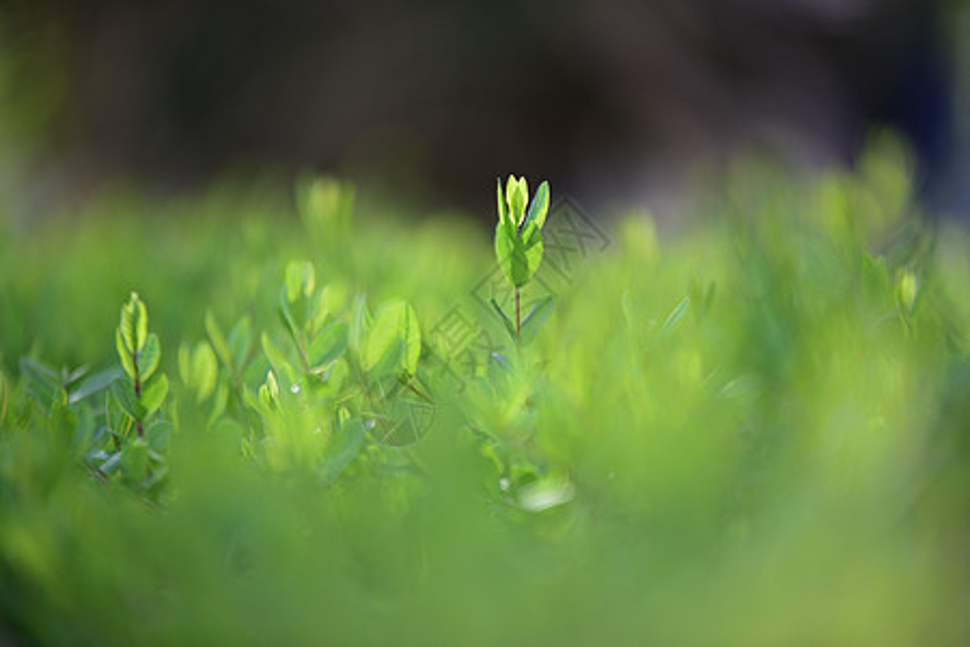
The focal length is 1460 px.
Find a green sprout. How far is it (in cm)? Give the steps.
Location: (520, 242)
Opposite edges: (516, 341), (522, 177)
Size in the image = √((522 − 516)² + (341 − 177)²) = 164 px
Real size ≈ 4.7 cm
Distance from the camera = focal length × real size / size in the image = 1460 × 4.7 / 164 = 41.8 cm
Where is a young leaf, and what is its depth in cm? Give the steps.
Location: (343, 447)
Opposite edges: (326, 479), (358, 419)
Size in the image = √((358 − 326)² + (479 − 419)²) = 68 px
Real size ≈ 1.9 cm
Distance from the camera = focal length × real size / size in the image = 1460 × 1.9 / 68 = 40.8 cm
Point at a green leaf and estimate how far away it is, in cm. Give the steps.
Location: (393, 341)
Opposite edges: (386, 374), (402, 300)
Size in the image = √((402 − 386)² + (374 − 300)²) = 76 px
Real size ≈ 2.2 cm
Distance from the camera = focal length × real size / size in the image = 1460 × 2.2 / 76 = 42.3 cm
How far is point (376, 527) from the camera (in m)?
0.369
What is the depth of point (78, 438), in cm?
43.1
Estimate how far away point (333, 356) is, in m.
0.428
